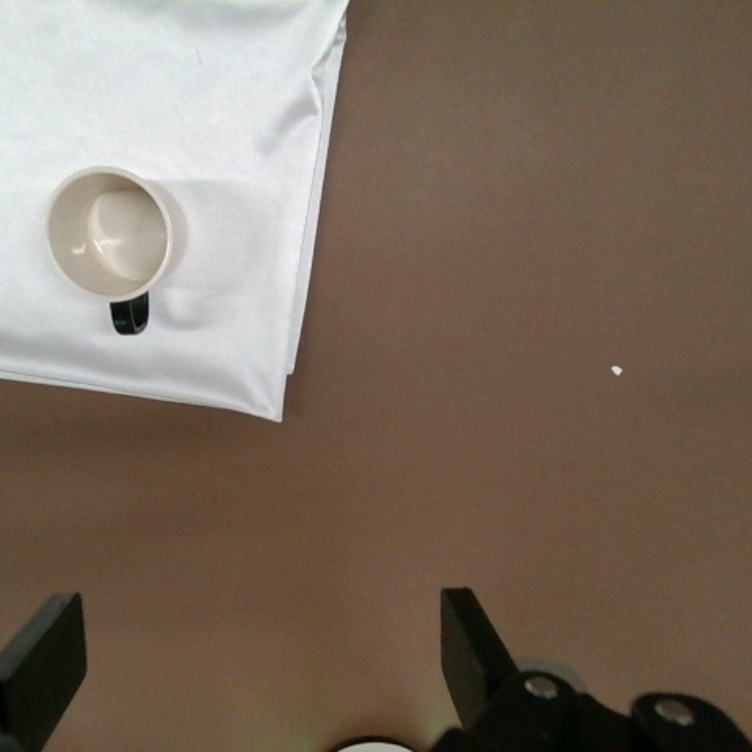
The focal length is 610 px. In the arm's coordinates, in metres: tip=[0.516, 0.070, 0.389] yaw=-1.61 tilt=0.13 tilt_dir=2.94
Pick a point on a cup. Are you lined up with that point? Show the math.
Cup: pixel (107, 223)
Where the gripper would land: (296, 340)
Gap right in the image ≈ -0.160 m
Gap up in the image ≈ 0.102 m
Image right, in the arm's axes = (cos(yaw), sin(yaw)) = (cos(-1.61), sin(-1.61)) = (-0.039, -0.999)
Image up, in the arm's axes = (-sin(yaw), cos(yaw)) = (0.999, -0.039)
Move = gap right · image right + gap up · image up = -0.160 · (-0.039, -0.999) + 0.102 · (0.999, -0.039) = (0.108, 0.156) m
Target = tip + move = (0.516, 0.070) + (0.108, 0.156) = (0.624, 0.226) m
Distance to move = √(0.108² + 0.156²) = 0.190 m
Lined up (within 0.02 m)? 0.190 ≥ 0.02, so no
